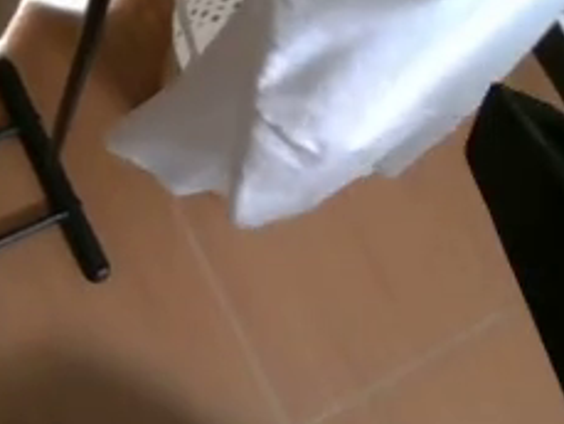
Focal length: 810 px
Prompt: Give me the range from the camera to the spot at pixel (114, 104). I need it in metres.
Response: I'd say 1.36 m.

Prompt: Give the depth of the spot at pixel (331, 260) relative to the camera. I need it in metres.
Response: Roughly 1.43 m.

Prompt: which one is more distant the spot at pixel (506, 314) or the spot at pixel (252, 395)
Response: The spot at pixel (506, 314) is more distant.

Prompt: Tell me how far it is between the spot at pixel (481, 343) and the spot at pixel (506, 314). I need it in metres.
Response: It's about 0.08 m.

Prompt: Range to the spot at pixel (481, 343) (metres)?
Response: Around 1.49 m.

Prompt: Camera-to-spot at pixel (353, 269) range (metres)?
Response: Maybe 1.44 m.

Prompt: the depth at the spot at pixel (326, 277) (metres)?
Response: The camera is 1.42 m from the spot at pixel (326, 277).

